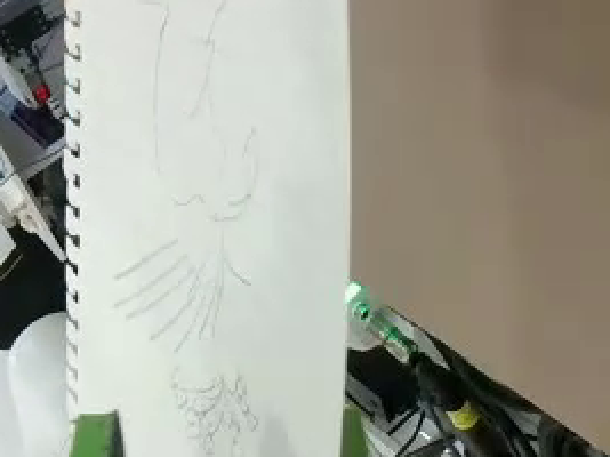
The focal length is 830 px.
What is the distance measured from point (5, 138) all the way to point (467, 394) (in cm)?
185.7

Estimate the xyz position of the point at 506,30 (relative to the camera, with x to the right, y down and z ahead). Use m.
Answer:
(0.080, -0.079, 0.319)

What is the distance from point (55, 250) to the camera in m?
2.586

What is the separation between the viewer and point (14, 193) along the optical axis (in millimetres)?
2305

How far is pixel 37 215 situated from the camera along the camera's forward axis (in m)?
2.393

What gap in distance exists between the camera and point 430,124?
0.404m

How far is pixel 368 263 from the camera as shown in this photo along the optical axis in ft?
1.856

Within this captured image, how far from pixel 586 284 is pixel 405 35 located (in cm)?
14.4

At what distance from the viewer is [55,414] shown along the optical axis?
0.741m

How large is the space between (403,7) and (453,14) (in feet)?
0.104

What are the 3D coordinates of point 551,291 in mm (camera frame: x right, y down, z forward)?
(124, 31, 404)

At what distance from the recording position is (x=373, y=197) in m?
0.505

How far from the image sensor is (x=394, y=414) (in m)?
1.034

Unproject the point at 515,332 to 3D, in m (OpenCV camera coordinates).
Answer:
(0.120, 0.058, 0.459)

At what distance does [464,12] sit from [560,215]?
0.332 feet

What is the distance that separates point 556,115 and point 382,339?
552 millimetres

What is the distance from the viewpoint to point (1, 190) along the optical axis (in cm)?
232.2
